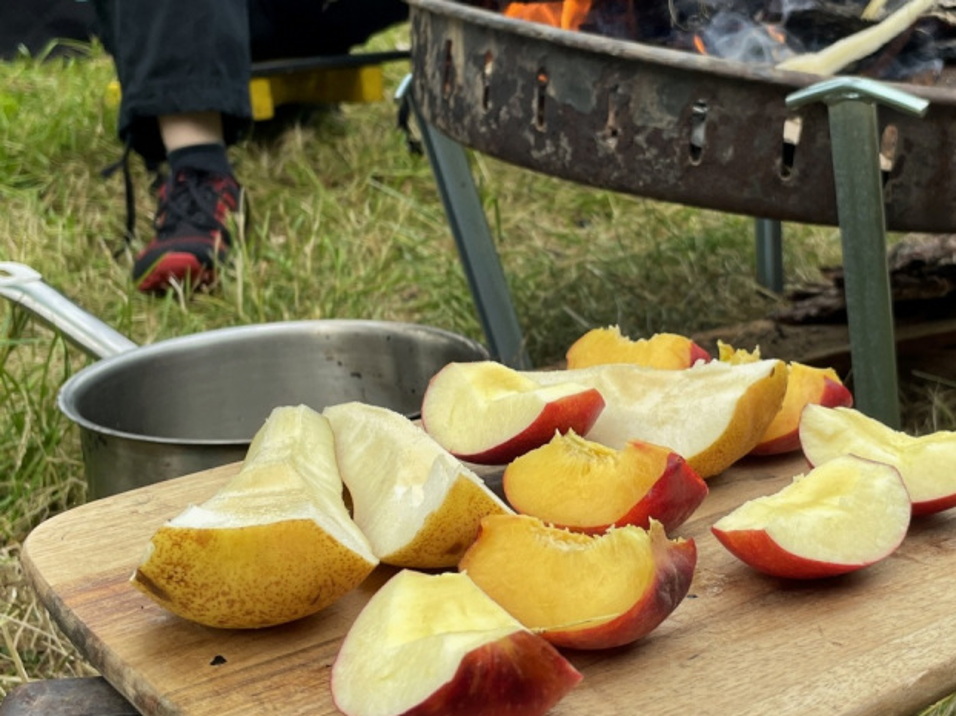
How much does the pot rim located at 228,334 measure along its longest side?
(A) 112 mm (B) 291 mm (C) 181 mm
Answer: (C) 181 mm
